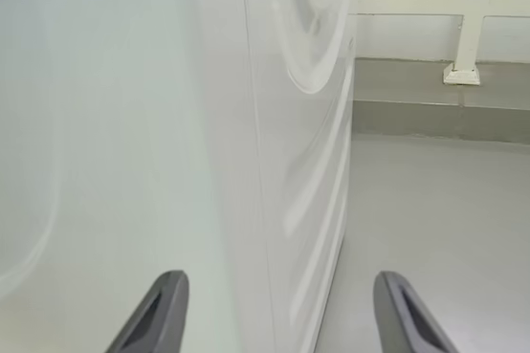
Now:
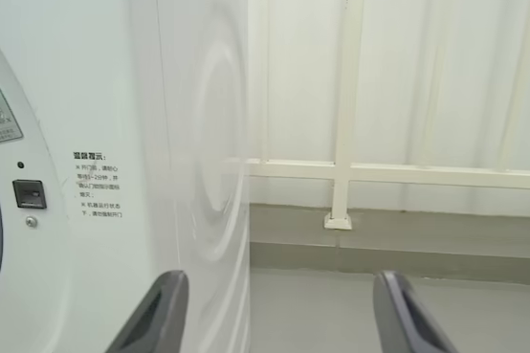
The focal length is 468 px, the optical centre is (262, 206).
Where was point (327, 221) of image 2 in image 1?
[448, 74]
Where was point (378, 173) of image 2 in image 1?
[524, 7]
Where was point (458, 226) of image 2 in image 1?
out of view
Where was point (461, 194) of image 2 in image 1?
out of view
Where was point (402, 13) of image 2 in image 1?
out of view
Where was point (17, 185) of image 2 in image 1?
out of view
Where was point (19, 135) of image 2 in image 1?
out of view
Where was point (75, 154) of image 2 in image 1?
out of view
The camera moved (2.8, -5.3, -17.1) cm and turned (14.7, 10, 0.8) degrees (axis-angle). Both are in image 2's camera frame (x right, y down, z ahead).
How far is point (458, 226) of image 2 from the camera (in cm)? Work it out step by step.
Match in image 1: out of view, so can't triangulate
Depth by eye ≈ 119.8 cm
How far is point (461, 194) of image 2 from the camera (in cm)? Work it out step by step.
Match in image 1: out of view, so can't triangulate
Depth by eye ≈ 122.6 cm
